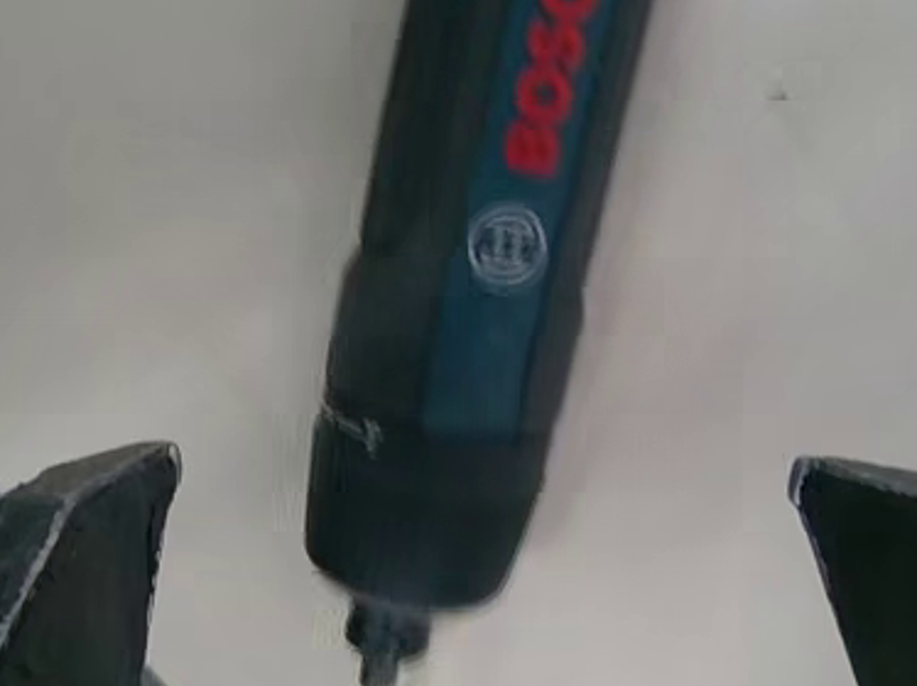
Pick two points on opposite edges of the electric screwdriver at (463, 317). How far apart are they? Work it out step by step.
Physical span ≈ 3.7 cm
Endpoints: (342, 287), (575, 346)
Apparent span = √((575 - 342)² + (346 - 287)²) = 240 px
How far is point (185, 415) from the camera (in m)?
0.179
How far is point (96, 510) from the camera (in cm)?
8.0
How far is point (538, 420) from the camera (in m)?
0.145
